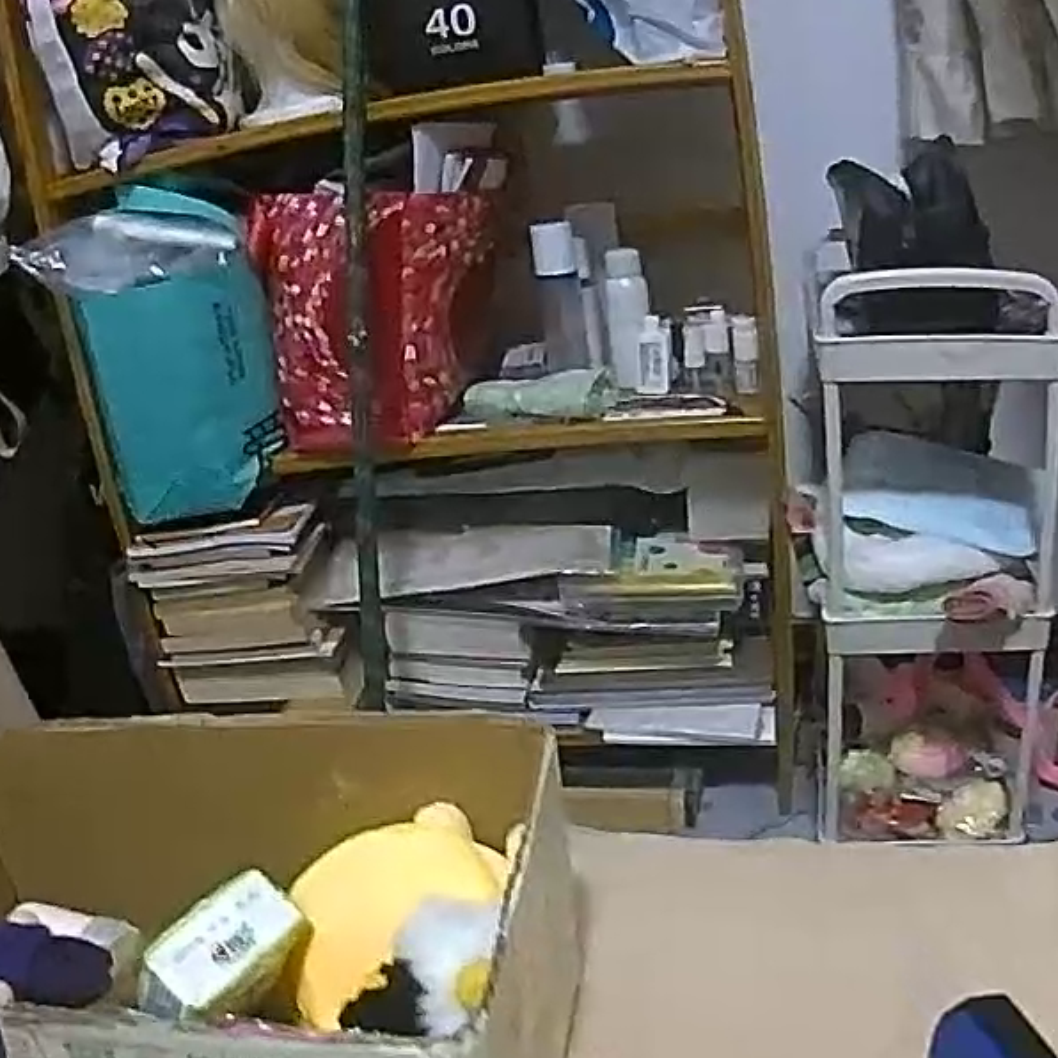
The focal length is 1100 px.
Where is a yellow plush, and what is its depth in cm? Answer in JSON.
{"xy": [368, 884], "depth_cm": 35.5}
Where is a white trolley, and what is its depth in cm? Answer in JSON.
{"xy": [1019, 363], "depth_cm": 71.6}
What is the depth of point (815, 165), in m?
1.05
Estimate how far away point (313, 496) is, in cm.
111.3
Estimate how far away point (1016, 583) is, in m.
0.80
